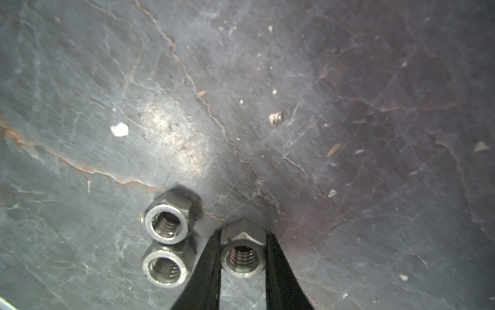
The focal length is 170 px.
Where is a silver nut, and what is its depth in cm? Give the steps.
Pixel: (243, 238)
Opposite edges: (222, 248), (265, 248)
Size in the image = 265 − 222 = 43 px
Actual size ≈ 2.1 cm
Depth = focal length × actual size ÷ size in the image = 170 × 2.1 ÷ 43 = 8.3 cm
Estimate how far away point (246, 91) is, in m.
0.075
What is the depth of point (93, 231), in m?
0.099
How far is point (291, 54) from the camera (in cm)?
7.1
